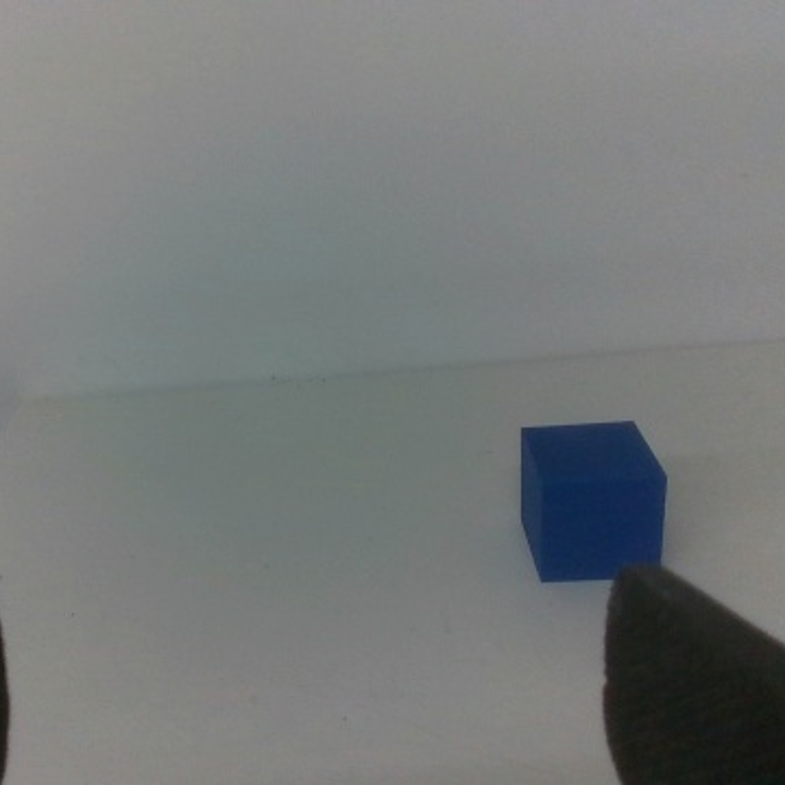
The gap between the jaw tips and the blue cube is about 31.1 cm.
